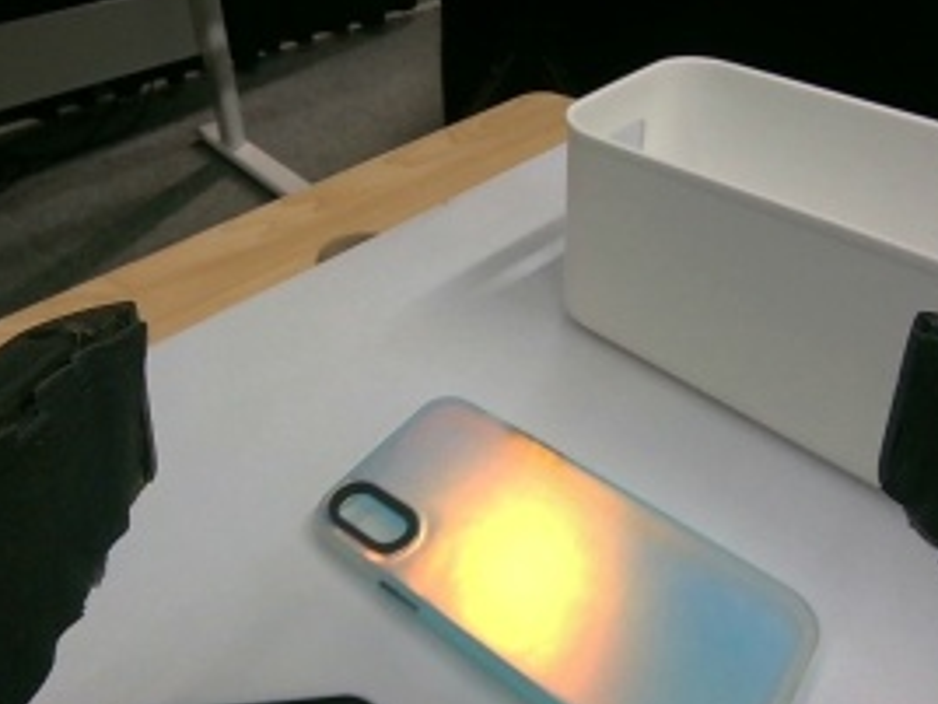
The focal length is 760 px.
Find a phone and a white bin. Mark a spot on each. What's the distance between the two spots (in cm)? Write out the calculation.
Phone: pixel (638, 632), depth ≈ 21.7 cm
White bin: pixel (792, 215), depth ≈ 22.6 cm
Offset across the image ≈ 13.0 cm
Depth offset = 22.6 − 21.7 = 0.9 cm
Distance = √(offset across the image² + depth offset²) = √(13.0² + 0.9²) = 13.0 cm
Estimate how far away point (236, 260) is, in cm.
40.7
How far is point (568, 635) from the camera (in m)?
0.216
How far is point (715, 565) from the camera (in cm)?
23.3
